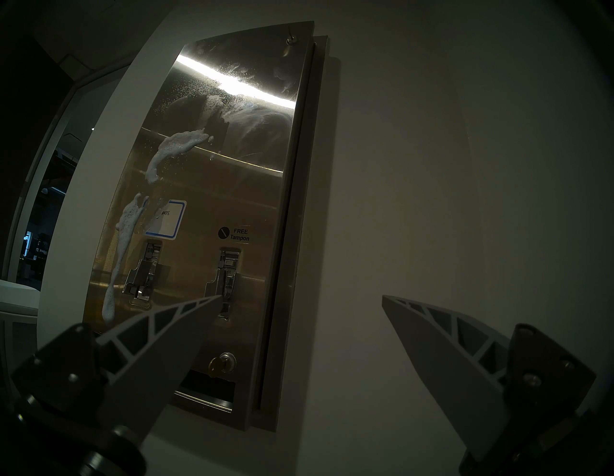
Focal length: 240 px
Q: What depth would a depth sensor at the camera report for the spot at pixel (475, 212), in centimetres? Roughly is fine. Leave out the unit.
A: 30
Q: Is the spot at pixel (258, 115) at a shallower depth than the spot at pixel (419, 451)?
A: No
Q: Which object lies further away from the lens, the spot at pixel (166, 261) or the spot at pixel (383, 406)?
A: spot at pixel (166, 261)
